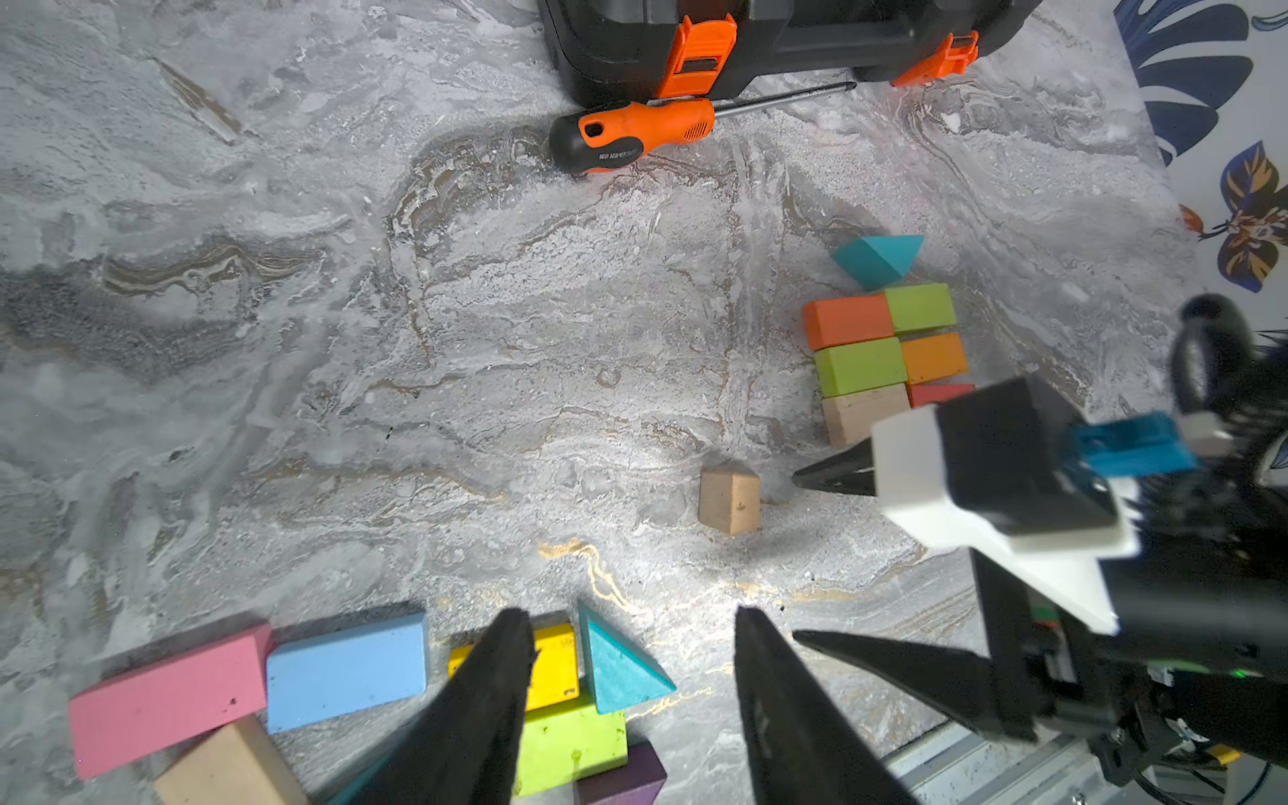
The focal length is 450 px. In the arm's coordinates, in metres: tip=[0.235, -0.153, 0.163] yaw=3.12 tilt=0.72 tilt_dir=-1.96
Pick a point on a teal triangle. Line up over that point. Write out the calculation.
Teal triangle: pixel (628, 680)
Going straight down, the gripper lands at: (549, 538)
Error right in the image ≈ 0.035 m
Error up in the image ≈ -0.059 m
Image right, in the arm's axes = (cos(yaw), sin(yaw)) = (cos(3.12), sin(3.12)) = (-1.000, 0.022)
Image up, in the arm's axes = (-sin(yaw), cos(yaw)) = (-0.022, -1.000)
Move = error right * image right + error up * image up = 0.035 * (-1.000, 0.022) + (-0.059) * (-0.022, -1.000) = (-0.034, 0.060) m
Goal = tip + move = (0.235, -0.153) + (-0.034, 0.060) = (0.201, -0.093) m
Length of the move = sqrt((-0.034)^2 + 0.060^2) = 0.069 m
Lined up to begin with (within 0.02 m)? 0.069 >= 0.02, so no
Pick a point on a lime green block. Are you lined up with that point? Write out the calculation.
Lime green block: pixel (856, 367)
Going straight down, the gripper lands at: (549, 538)
Error right in the image ≈ 0.195 m
Error up in the image ≈ 0.095 m
Image right, in the arm's axes = (cos(yaw), sin(yaw)) = (cos(3.12), sin(3.12)) = (-1.000, 0.022)
Image up, in the arm's axes = (-sin(yaw), cos(yaw)) = (-0.022, -1.000)
Move = error right * image right + error up * image up = 0.195 * (-1.000, 0.022) + 0.095 * (-0.022, -1.000) = (-0.197, -0.091) m
Goal = tip + move = (0.235, -0.153) + (-0.197, -0.091) = (0.038, -0.244) m
Length of the move = sqrt((-0.197)^2 + (-0.091)^2) = 0.217 m
Lined up (within 0.02 m)? 0.217 >= 0.02, so no
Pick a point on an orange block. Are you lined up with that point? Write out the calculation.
Orange block: pixel (852, 320)
Going straight down, the gripper lands at: (549, 538)
Error right in the image ≈ 0.194 m
Error up in the image ≈ 0.125 m
Image right, in the arm's axes = (cos(yaw), sin(yaw)) = (cos(3.12), sin(3.12)) = (-1.000, 0.022)
Image up, in the arm's axes = (-sin(yaw), cos(yaw)) = (-0.022, -1.000)
Move = error right * image right + error up * image up = 0.194 * (-1.000, 0.022) + 0.125 * (-0.022, -1.000) = (-0.197, -0.121) m
Goal = tip + move = (0.235, -0.153) + (-0.197, -0.121) = (0.038, -0.274) m
Length of the move = sqrt((-0.197)^2 + (-0.121)^2) = 0.231 m
Lined up (within 0.02 m)? 0.231 >= 0.02, so no
